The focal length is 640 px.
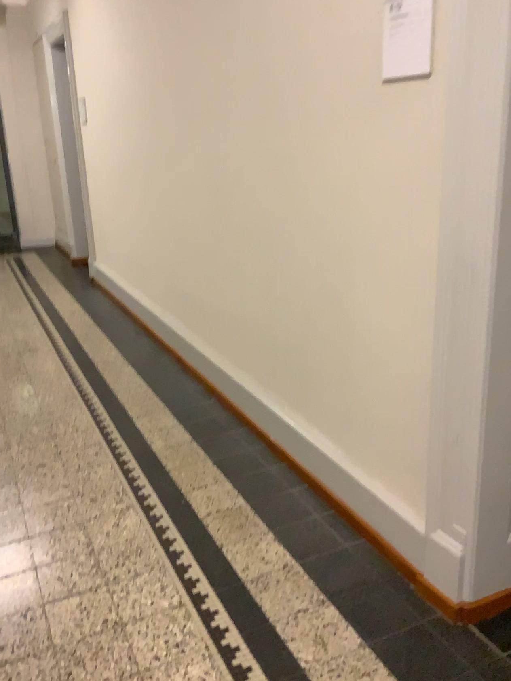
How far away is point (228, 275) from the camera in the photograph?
326cm

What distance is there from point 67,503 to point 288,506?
891mm

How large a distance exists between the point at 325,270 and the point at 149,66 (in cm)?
230

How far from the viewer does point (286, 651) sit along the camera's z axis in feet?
5.94

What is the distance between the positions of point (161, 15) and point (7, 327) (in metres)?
2.45

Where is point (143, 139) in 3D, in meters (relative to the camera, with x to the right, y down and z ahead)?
(-0.76, -1.37, 4.33)

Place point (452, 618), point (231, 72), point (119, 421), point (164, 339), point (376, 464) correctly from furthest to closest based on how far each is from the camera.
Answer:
point (164, 339) > point (119, 421) > point (231, 72) > point (376, 464) > point (452, 618)

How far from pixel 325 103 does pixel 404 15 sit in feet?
1.61

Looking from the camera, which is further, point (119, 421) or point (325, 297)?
point (119, 421)

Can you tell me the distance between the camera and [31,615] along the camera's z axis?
1998 mm

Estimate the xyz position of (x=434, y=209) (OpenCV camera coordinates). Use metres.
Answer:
(0.48, -0.35, 1.71)

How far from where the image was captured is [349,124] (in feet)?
6.81

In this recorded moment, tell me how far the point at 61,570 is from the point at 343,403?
1.14 meters

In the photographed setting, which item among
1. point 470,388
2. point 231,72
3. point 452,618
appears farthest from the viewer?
point 231,72

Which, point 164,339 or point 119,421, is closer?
point 119,421

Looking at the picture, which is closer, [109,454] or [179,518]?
[179,518]

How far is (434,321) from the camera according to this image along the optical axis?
176cm

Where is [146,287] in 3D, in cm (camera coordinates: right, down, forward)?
(-82, -39, 481)

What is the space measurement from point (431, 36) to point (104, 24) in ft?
12.2

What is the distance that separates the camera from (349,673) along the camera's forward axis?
1722 millimetres

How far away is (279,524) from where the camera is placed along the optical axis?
7.93 ft

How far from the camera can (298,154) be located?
7.95 ft

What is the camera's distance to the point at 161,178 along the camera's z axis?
4.04 meters
